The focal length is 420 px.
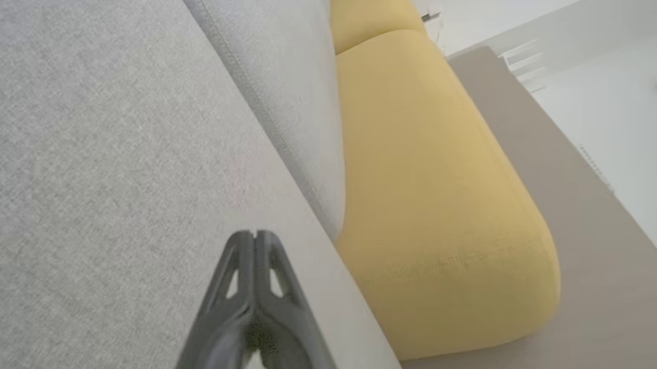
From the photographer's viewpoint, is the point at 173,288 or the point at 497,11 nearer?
the point at 173,288

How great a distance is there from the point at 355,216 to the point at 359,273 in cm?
14.4

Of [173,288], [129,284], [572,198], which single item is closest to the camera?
[129,284]

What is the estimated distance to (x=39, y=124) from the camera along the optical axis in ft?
0.527

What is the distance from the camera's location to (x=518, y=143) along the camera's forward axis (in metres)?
1.399

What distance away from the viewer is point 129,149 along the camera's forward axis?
8.21 inches

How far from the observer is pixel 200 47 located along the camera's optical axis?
0.360 meters

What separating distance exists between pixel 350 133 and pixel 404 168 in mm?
249

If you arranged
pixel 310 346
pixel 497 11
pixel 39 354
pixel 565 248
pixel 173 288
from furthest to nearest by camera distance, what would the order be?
pixel 497 11 → pixel 565 248 → pixel 173 288 → pixel 39 354 → pixel 310 346

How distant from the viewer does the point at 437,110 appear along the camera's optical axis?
1.105 metres

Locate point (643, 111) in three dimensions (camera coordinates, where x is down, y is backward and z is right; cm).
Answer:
(-25.8, -167.9, 111.1)

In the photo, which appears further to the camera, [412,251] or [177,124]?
[412,251]

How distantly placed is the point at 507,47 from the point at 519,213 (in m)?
1.380

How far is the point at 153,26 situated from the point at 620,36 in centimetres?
219.1

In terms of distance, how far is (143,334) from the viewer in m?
0.178

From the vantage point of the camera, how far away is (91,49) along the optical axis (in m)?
0.209

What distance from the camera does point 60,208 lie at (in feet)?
0.516

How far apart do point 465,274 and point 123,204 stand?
2.236 ft

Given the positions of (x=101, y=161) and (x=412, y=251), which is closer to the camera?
(x=101, y=161)

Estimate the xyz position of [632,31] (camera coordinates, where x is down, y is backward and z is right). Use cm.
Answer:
(-62.8, -194.8, 124.3)

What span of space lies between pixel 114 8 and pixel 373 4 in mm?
1788

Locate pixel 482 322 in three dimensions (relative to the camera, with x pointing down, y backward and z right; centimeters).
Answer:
(26.2, -83.3, 28.7)

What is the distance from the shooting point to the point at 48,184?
0.156 meters
